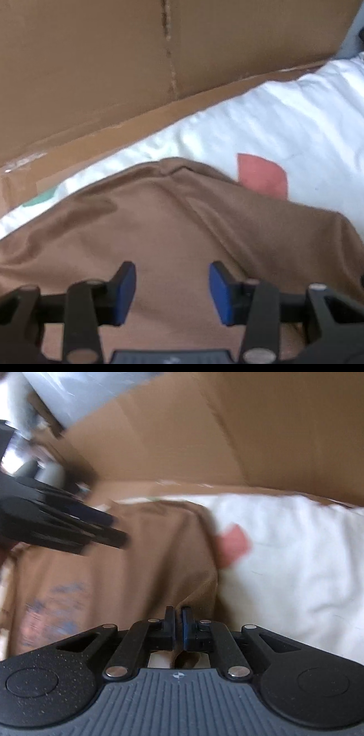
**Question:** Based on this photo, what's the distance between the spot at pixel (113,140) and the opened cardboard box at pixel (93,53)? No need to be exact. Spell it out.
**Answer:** Ten centimetres

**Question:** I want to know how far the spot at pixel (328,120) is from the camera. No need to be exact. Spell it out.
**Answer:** Twenty-six centimetres

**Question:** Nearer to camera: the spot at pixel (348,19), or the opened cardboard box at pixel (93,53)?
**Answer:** The opened cardboard box at pixel (93,53)

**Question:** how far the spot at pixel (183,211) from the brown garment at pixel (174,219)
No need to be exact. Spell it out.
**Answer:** One centimetre

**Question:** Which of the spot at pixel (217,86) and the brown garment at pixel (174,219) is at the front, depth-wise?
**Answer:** The brown garment at pixel (174,219)

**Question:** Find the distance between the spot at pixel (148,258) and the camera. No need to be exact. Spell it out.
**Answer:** Twenty-one centimetres

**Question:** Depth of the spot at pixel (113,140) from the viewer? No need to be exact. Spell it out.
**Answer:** Twenty-nine centimetres

